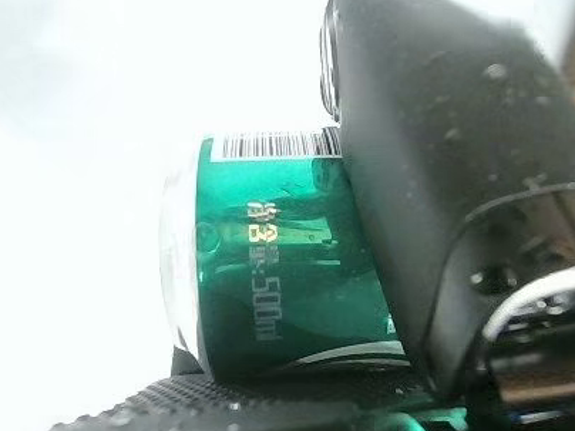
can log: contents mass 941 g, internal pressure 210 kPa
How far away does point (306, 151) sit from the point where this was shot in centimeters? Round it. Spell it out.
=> eight centimetres
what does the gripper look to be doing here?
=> It seems to be grasping or handling a drink can lying on its side.
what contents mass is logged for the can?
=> 941 g
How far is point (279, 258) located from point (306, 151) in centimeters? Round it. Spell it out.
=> two centimetres
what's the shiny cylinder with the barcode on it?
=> a drink can
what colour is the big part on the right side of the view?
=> black
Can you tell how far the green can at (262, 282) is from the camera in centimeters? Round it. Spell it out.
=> seven centimetres
